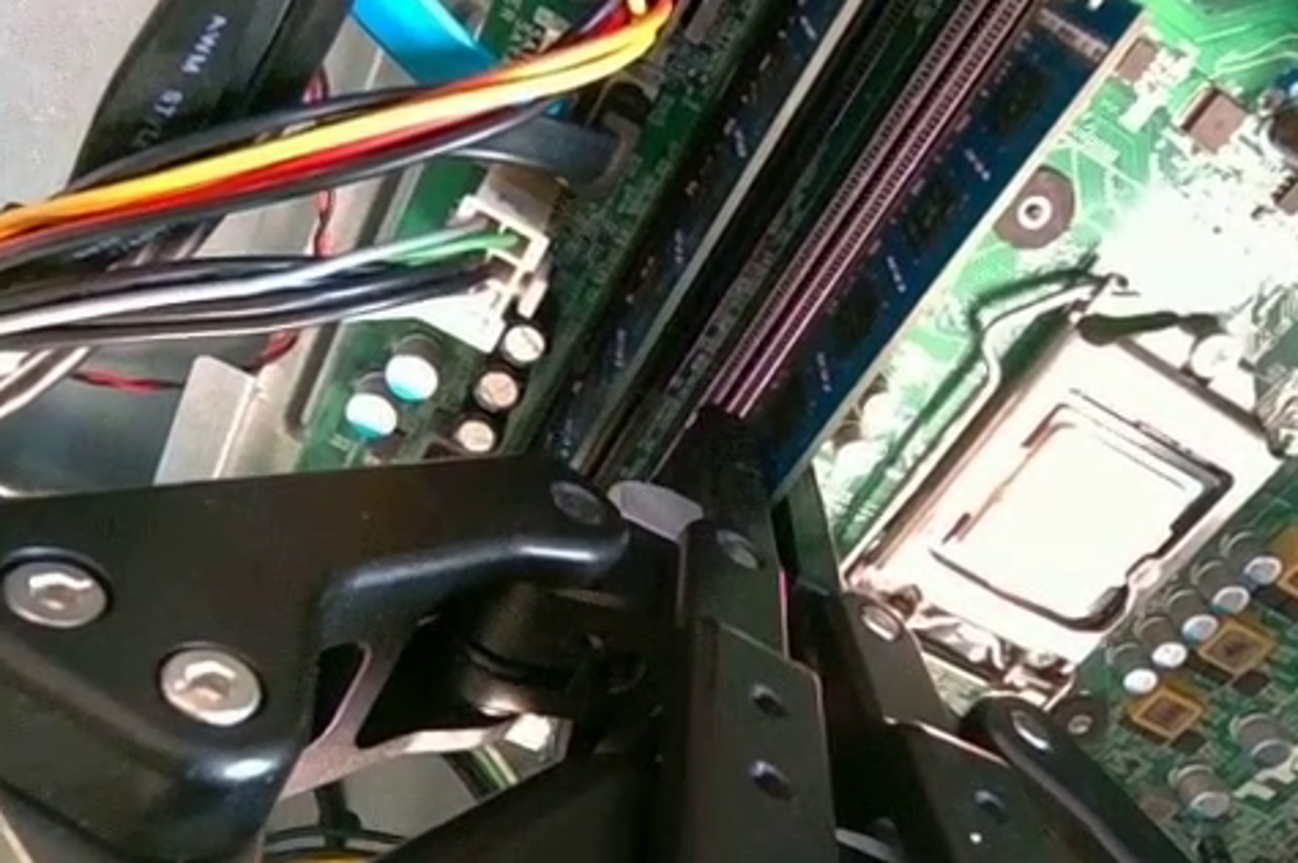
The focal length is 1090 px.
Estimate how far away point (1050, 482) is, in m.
0.177
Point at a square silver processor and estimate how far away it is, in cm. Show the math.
Position in the image: (1110, 465)
Endpoints: (962, 620), (1193, 379)
Size in pixels = √((1193 − 962)² + (620 − 379)²) = 334 px
Real size ≈ 5.5 cm
Depth = focal length × real size / size in pixels = 1090 × 5.5 / 334 = 17.9 cm
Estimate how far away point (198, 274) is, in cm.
11.3
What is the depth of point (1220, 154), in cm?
15.1
